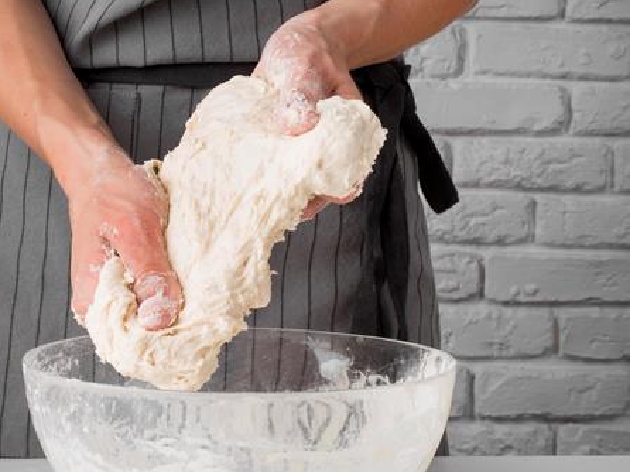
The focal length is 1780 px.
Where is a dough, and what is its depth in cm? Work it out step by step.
Location: (228, 223)
Edges: (123, 373), (332, 96)
Size in pixels = √((332 - 123)² + (373 - 96)²) = 347 px
Actual size ≈ 24.6 cm
Distance = focal length × actual size / size in pixels = 1780 × 24.6 / 347 = 126.2 cm
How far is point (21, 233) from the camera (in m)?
1.629
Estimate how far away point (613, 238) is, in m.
2.364
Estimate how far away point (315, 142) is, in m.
1.245
